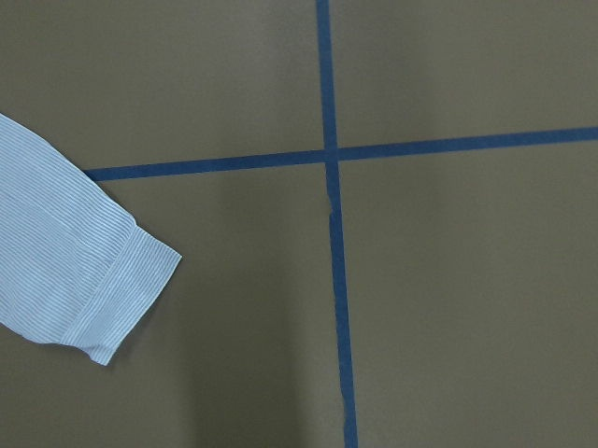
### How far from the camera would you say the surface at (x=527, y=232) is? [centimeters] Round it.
Approximately 32 cm.

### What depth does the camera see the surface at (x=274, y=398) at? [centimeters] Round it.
33 cm.

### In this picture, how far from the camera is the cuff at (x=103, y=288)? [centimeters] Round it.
34 cm, roughly.

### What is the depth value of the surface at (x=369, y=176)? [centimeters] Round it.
33 cm from the camera.

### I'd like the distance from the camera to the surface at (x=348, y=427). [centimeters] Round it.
32 cm from the camera.

